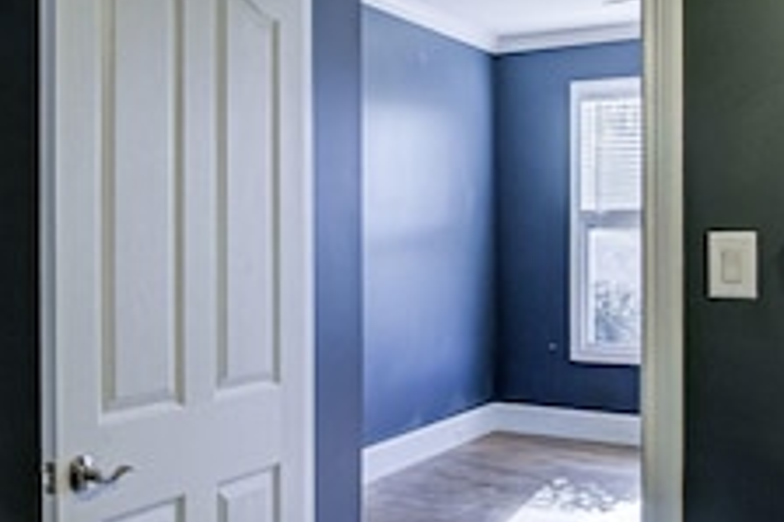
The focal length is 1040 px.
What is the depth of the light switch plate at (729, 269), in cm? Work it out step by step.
Edges: (732, 230), (732, 299)
Physical span ≈ 13.1 cm
Span in pixels = 299 - 230 = 69 px
Distance from the camera = focal length · physical span / span in pixels = 1040 · 13.1 / 69 = 197.4 cm
